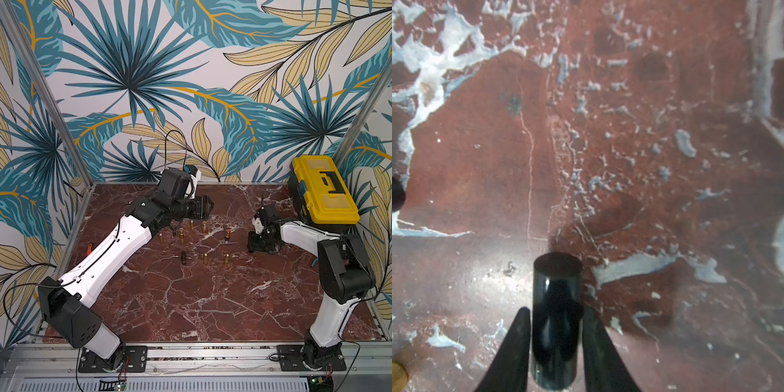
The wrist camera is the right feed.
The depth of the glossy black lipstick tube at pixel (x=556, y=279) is 0.080 m.
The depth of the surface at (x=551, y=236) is 0.097 m.
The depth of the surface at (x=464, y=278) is 0.107 m.
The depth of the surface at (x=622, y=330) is 0.102 m.
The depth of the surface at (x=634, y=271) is 0.097 m.
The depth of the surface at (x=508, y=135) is 0.091 m.
